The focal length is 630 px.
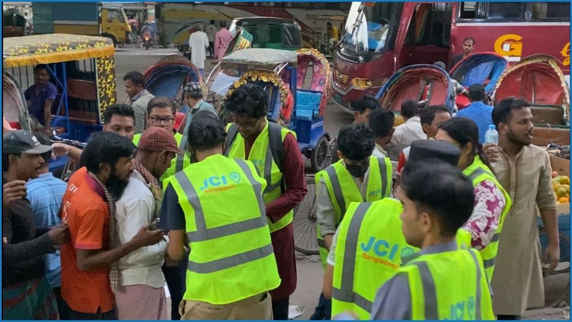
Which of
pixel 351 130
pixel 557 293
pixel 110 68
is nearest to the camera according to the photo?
pixel 351 130

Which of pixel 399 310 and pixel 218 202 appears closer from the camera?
pixel 399 310

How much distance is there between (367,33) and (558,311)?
9103 mm

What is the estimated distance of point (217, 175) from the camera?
2.88m

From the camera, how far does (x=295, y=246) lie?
640cm

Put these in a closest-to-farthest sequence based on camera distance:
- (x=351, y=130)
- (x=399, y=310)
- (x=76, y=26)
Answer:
(x=399, y=310)
(x=351, y=130)
(x=76, y=26)

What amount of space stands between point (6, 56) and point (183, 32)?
19.0 metres

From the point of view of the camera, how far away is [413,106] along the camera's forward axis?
635 cm

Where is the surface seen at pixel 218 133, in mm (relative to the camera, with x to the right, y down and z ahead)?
(-326, -135, 3045)

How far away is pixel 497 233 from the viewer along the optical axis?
312 cm

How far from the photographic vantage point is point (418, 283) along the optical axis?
75.1 inches

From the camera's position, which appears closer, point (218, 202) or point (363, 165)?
point (218, 202)

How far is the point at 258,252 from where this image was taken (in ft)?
9.78

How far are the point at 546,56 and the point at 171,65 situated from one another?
5751mm

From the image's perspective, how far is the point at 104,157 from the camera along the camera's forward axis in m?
3.07

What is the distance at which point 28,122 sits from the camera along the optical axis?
720 centimetres

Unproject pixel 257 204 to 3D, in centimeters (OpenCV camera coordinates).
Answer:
(-14, 21, 296)

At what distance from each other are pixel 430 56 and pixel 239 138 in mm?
11369

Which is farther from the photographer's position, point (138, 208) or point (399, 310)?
point (138, 208)

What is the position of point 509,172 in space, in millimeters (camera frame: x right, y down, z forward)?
(1368, 72, 3848)

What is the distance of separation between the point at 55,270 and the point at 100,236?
25.2 inches

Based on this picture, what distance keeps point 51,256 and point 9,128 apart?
343 cm

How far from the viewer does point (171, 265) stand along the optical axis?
131 inches
